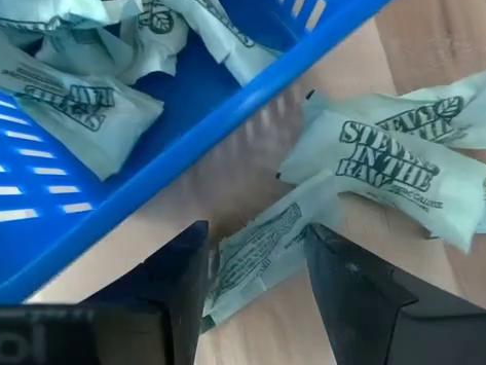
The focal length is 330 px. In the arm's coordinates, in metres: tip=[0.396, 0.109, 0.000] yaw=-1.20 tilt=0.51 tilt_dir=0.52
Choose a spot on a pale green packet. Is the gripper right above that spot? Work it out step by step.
Pale green packet: at (398, 169)
Where the gripper would land: (263, 241)
Gap right in the image ≈ 0.040 m
Gap up in the image ≈ 0.021 m
Image right, in the arm's axes = (cos(yaw), sin(yaw)) = (cos(-1.20), sin(-1.20)) = (0.362, -0.932)
Image up, in the arm's axes = (-sin(yaw), cos(yaw)) = (0.932, 0.362)
Move = gap right × image right + gap up × image up = 0.040 × (0.362, -0.932) + 0.021 × (0.932, 0.362) = (0.034, -0.030) m
Goal = tip + move = (0.396, 0.109) + (0.034, -0.030) = (0.430, 0.079) m
Length of the move = √(0.034² + (-0.030)²) = 0.045 m
Lined up (within 0.02 m)? 0.045 ≥ 0.02, so no
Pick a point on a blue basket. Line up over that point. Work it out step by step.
Blue basket: at (9, 209)
Where the gripper would land: (263, 241)
Gap right in the image ≈ -0.057 m
Gap up in the image ≈ 0.008 m
Image right, in the arm's axes = (cos(yaw), sin(yaw)) = (cos(-1.20), sin(-1.20)) = (0.362, -0.932)
Image up, in the arm's axes = (-sin(yaw), cos(yaw)) = (0.932, 0.362)
Move = gap right × image right + gap up × image up = -0.057 × (0.362, -0.932) + 0.008 × (0.932, 0.362) = (-0.013, 0.056) m
Goal = tip + move = (0.396, 0.109) + (-0.013, 0.056) = (0.383, 0.165) m
Length of the move = √((-0.013)² + 0.056²) = 0.057 m
Lined up already (within 0.02 m)? 0.057 ≥ 0.02, so no
